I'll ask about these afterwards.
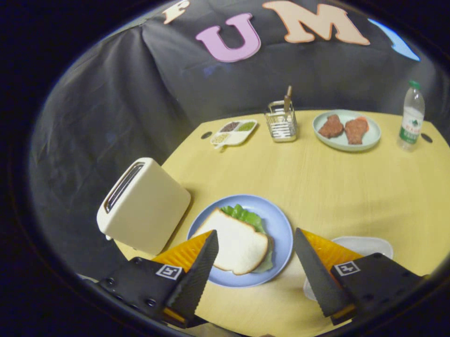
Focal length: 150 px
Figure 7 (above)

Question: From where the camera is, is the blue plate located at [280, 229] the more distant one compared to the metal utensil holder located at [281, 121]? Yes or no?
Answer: No

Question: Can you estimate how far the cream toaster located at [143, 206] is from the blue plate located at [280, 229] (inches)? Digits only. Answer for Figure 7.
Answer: 11.0

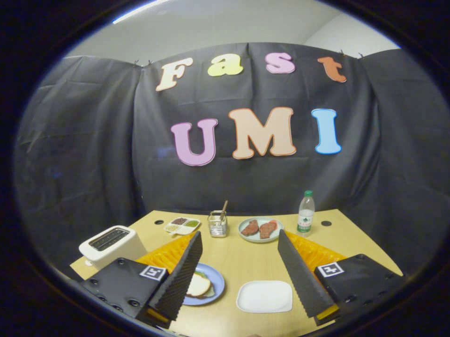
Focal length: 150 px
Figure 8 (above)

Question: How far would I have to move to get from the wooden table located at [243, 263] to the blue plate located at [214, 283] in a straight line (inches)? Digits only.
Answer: 5.7

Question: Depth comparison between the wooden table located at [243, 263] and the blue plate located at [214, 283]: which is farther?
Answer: wooden table

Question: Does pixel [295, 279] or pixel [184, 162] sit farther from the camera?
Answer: pixel [184, 162]

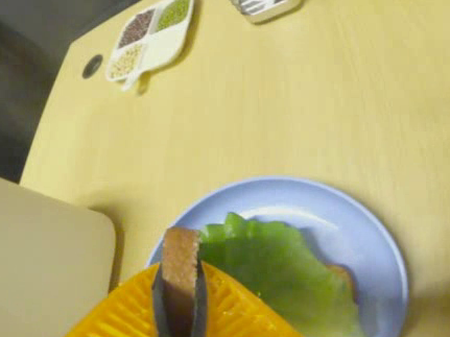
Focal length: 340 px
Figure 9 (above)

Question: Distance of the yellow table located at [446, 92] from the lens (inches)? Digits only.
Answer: 9.1

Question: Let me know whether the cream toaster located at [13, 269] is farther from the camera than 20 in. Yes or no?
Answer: No

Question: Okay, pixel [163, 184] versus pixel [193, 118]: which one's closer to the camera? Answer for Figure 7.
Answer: pixel [163, 184]

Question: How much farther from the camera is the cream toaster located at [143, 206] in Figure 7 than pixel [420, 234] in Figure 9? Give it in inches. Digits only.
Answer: 3.2

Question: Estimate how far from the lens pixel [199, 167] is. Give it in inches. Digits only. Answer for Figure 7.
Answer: 20.0

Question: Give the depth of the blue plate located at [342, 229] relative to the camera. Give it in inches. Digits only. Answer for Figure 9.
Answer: 8.9

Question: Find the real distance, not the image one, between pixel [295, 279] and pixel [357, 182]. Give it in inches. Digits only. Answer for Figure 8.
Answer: 36.3

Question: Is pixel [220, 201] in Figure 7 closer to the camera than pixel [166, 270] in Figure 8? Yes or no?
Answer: No

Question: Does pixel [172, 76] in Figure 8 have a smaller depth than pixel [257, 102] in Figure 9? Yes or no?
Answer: No

